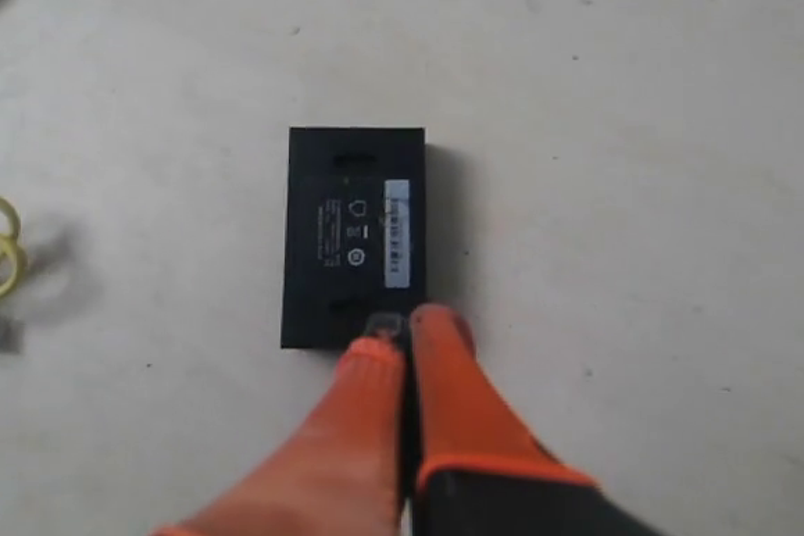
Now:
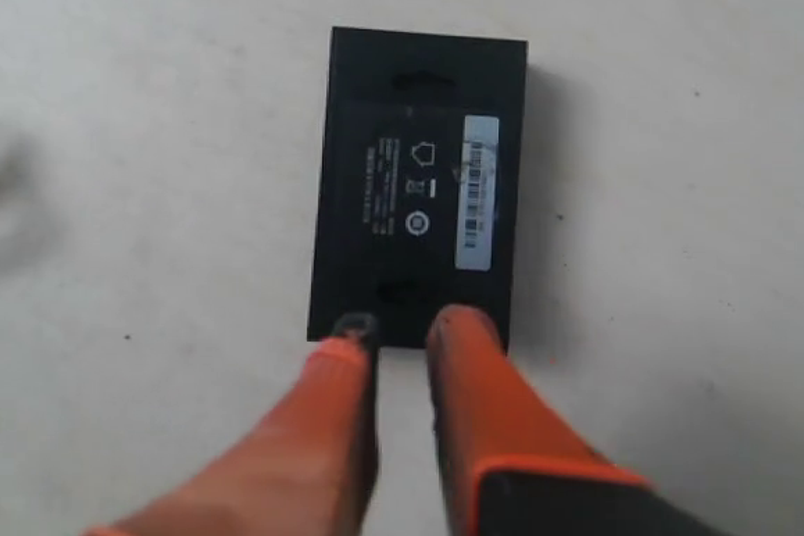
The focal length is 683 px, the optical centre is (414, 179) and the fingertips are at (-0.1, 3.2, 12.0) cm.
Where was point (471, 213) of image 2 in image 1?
[393, 247]
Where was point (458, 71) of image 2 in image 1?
[378, 151]
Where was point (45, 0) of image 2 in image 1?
[86, 123]
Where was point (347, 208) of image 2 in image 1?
[306, 250]
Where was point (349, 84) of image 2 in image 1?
[303, 165]
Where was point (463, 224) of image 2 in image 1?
[388, 255]
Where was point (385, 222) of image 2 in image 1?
[333, 258]
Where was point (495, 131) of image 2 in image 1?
[406, 189]
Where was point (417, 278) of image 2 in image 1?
[358, 296]
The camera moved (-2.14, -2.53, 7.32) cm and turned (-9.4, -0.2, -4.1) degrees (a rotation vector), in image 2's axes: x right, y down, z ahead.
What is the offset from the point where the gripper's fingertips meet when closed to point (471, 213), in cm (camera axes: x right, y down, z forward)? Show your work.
In image 1: (393, 247)
Lens distortion: small
With the camera's turn undone = (393, 247) rotated by (9.4, 0.2, 4.1) degrees = (395, 133)
Disparity in y = 133 - 213 = -80 px
Pixels from centre = 133 - 179 = -46 px
Depth = (focal length * move down - pixels from centre * move ahead) / disparity = (683 * (-2.53) - (-46) * 7.32) / (-80) = (-1727.99 - (-336.72)) / (-80) = -1391.27 / (-80) = 17.4 cm
Right of the camera = (x - centre x) * depth / focal length = (471 - 414) * 17.4 / 683 = 1.5 cm
Down from the camera = (y - centre y) * depth / focal length = (213 - 179) * 17.4 / 683 = 0.9 cm
Offset = (right, down, depth) - fingertips = (1.5, 0.9, 17.4) - (-0.1, 3.2, 12.0) = (1.6, -2.3, 5.4) cm
Is that point where the fingertips would close? no
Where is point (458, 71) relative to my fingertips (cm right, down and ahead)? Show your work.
In image 1: (378, 151)
Lens distortion: small
With the camera's turn undone = (378, 151) rotated by (9.4, 0.2, 4.1) degrees = (386, 35)
Disparity in x = 386 - 458 = -72 px
Pixels from centre = 386 - 414 = -28 px
Depth = (focal length * move right - pixels from centre * move ahead) / disparity = (683 * (-2.14) - (-28) * 7.32) / (-72) = (-1461.62 - (-204.96)) / (-72) = -1256.66 / (-72) = 17.5 cm
Right of the camera = (x - centre x) * depth / focal length = (458 - 414) * 17.5 / 683 = 1.1 cm
Down from the camera = (y - centre y) * depth / focal length = (71 - 179) * 17.5 / 683 = -2.8 cm
Offset = (right, down, depth) - fingertips = (1.1, -2.8, 17.5) - (-0.1, 3.2, 12.0) = (1.2, -6.0, 5.5) cm
Is that point where the fingertips would close? no
